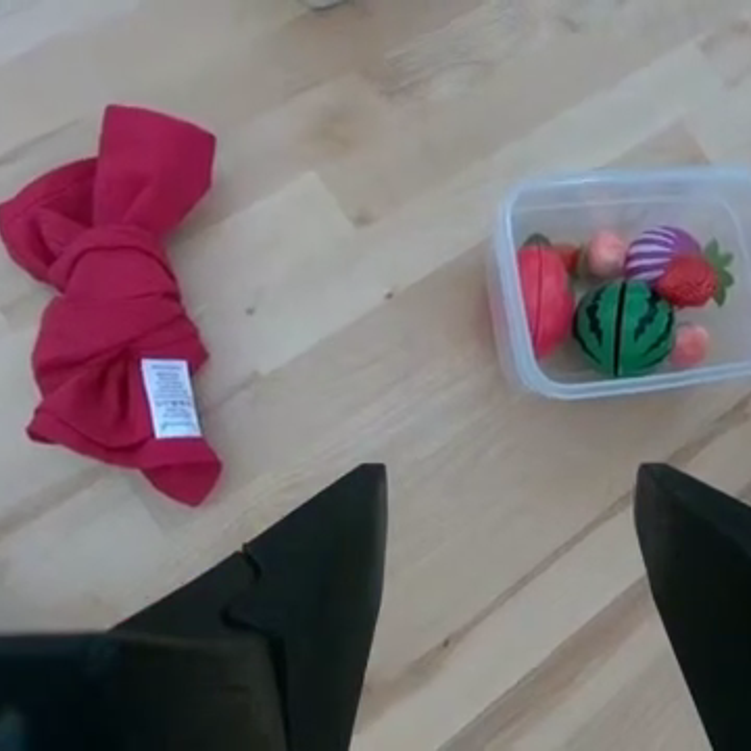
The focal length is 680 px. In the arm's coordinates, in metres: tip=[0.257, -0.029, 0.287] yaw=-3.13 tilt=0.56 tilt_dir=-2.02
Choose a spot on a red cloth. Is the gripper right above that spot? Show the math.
Red cloth: at (86, 222)
Spot straight below the gripper: (341, 487)
Gap right in the image ~ -0.140 m
Gap up in the image ~ 0.141 m
Image right, in the arm's axes = (cos(yaw), sin(yaw)) = (cos(-3.13), sin(-3.13)) = (-1.000, -0.012)
Image up, in the arm's axes = (-sin(yaw), cos(yaw)) = (0.012, -1.000)
Move = gap right * image right + gap up * image up = -0.140 * (-1.000, -0.012) + 0.141 * (0.012, -1.000) = (0.142, -0.139) m
Target = tip + move = (0.257, -0.029) + (0.142, -0.139) = (0.399, -0.168) m
Length of the move = sqrt(0.142**2 + (-0.139)**2) = 0.199 m
Lined up (within 0.02 m)? 0.199 >= 0.02, so no
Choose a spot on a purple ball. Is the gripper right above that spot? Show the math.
Purple ball: at (662, 243)
Spot straight below the gripper: (341, 487)
Gap right in the image ~ 0.193 m
Gap up in the image ~ 0.150 m
Image right, in the arm's axes = (cos(yaw), sin(yaw)) = (cos(-3.13), sin(-3.13)) = (-1.000, -0.012)
Image up, in the arm's axes = (-sin(yaw), cos(yaw)) = (0.012, -1.000)
Move = gap right * image right + gap up * image up = 0.193 * (-1.000, -0.012) + 0.150 * (0.012, -1.000) = (-0.191, -0.152) m
Target = tip + move = (0.257, -0.029) + (-0.191, -0.152) = (0.066, -0.181) m
Length of the move = sqrt((-0.191)**2 + (-0.152)**2) = 0.244 m
Lined up (within 0.02 m)? 0.244 >= 0.02, so no
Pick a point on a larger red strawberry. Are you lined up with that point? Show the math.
Larger red strawberry: at (689, 282)
Spot straight below the gripper: (341, 487)
Gap right in the image ~ 0.193 m
Gap up in the image ~ 0.118 m
Image right, in the arm's axes = (cos(yaw), sin(yaw)) = (cos(-3.13), sin(-3.13)) = (-1.000, -0.012)
Image up, in the arm's axes = (-sin(yaw), cos(yaw)) = (0.012, -1.000)
Move = gap right * image right + gap up * image up = 0.193 * (-1.000, -0.012) + 0.118 * (0.012, -1.000) = (-0.192, -0.120) m
Target = tip + move = (0.257, -0.029) + (-0.192, -0.120) = (0.065, -0.149) m
Length of the move = sqrt((-0.192)**2 + (-0.120)**2) = 0.226 m
Lined up (within 0.02 m)? 0.226 >= 0.02, so no
